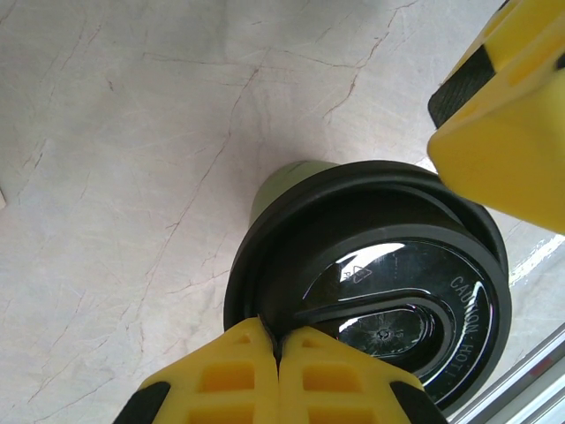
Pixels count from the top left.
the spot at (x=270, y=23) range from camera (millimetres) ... 180
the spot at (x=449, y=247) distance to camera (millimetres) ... 87
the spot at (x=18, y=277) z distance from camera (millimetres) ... 200
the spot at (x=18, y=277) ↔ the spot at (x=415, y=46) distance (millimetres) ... 263
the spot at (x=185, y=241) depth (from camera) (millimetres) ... 206
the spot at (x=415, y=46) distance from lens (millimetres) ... 191
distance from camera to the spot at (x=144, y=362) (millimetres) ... 224
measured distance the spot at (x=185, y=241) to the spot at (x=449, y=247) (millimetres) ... 154
